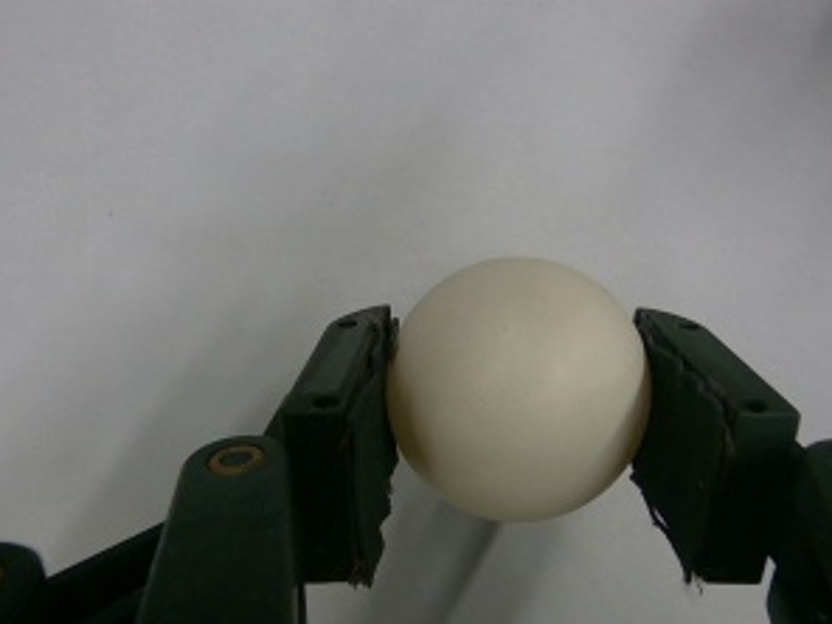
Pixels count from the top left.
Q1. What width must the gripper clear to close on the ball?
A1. about 0.034 metres

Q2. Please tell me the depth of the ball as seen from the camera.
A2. about 0.071 metres

